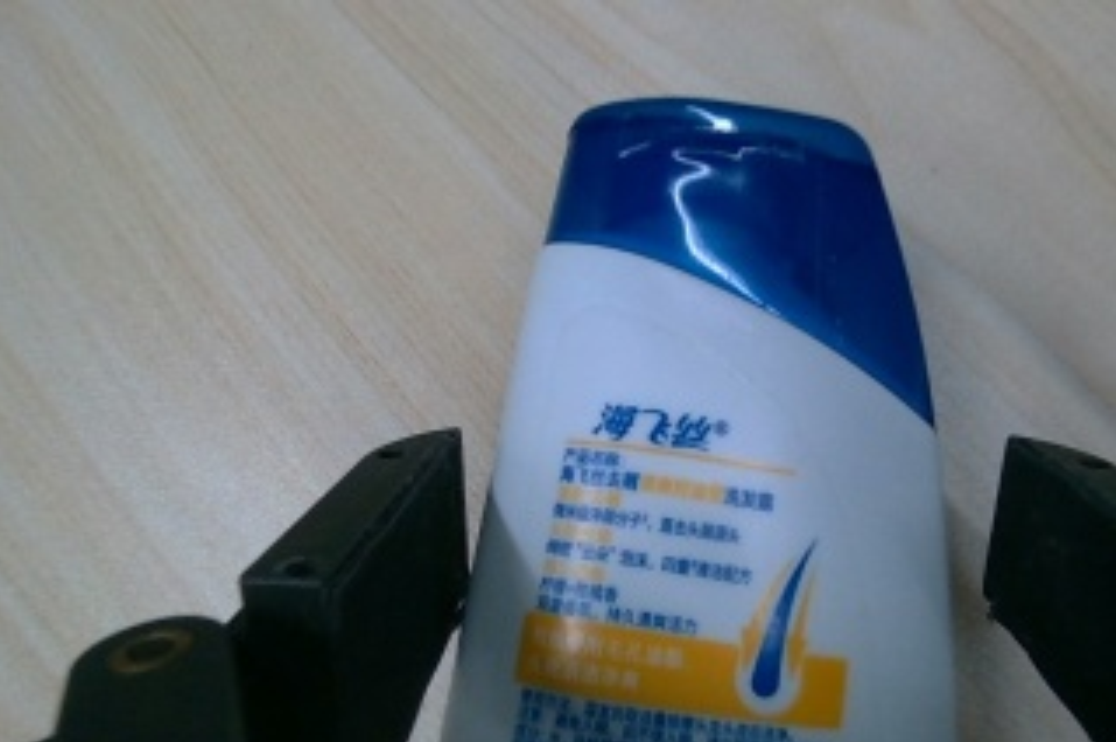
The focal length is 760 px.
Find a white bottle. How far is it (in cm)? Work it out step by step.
Position in the image: (701, 677)
Endpoints: (498, 470), (935, 470)
Size in the image = 935 − 498 = 437 px
Actual size ≈ 4.6 cm
Depth = focal length × actual size / size in the image = 760 × 4.6 / 437 = 8.0 cm
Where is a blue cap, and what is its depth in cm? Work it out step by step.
Position in the image: (722, 187)
Endpoints: (575, 124), (909, 285)
Size in the image = √((909 − 575)² + (285 − 124)²) = 371 px
Actual size ≈ 4.3 cm
Depth = focal length × actual size / size in the image = 760 × 4.3 / 371 = 8.8 cm
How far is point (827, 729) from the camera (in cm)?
8.2
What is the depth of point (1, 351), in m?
0.130
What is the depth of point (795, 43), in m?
0.133
